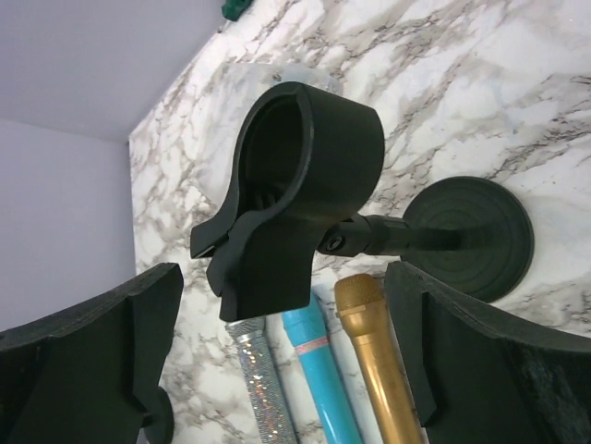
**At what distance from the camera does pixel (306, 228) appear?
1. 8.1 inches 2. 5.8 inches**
2

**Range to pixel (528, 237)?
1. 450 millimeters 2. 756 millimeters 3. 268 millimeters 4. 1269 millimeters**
3

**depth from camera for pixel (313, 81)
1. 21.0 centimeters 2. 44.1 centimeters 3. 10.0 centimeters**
2

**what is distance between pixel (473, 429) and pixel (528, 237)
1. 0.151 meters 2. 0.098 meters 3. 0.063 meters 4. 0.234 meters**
4

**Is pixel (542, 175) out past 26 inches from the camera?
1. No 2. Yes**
1

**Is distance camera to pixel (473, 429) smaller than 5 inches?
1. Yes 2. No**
1

